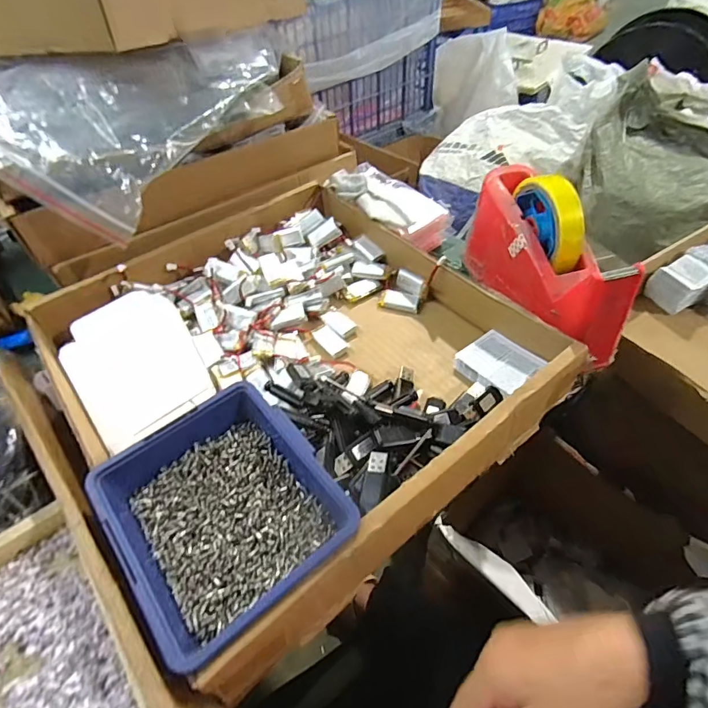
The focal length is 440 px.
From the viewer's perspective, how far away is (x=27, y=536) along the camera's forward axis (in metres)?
0.313

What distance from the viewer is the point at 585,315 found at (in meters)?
0.350

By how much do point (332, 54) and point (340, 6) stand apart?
114mm

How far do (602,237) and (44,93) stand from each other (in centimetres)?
112.4

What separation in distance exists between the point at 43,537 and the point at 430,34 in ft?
5.406

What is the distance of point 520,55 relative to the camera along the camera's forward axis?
6.503 feet

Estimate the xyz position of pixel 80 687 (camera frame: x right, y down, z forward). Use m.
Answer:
(-0.155, 0.189, 0.258)

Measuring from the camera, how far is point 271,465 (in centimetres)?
31.7

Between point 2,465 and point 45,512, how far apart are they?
44 millimetres

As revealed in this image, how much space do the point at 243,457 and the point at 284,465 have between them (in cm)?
3.2

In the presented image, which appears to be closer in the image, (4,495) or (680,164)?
(4,495)

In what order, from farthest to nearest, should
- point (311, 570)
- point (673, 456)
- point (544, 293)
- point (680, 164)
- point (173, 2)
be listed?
point (680, 164) → point (673, 456) → point (173, 2) → point (544, 293) → point (311, 570)

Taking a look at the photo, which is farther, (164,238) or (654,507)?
(654,507)

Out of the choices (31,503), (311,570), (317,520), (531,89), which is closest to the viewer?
(311,570)

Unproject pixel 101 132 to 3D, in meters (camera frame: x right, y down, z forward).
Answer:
(-0.233, -0.205, 0.416)

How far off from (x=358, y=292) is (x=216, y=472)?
24.2 cm

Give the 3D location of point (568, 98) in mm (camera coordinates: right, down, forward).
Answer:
(638, -757, 1296)

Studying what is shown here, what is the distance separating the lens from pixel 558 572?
0.861m

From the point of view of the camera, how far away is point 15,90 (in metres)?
0.420

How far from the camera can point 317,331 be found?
441 millimetres

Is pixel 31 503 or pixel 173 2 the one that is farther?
pixel 173 2

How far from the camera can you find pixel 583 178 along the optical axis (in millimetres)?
1136

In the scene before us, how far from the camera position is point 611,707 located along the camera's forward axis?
0.719ft
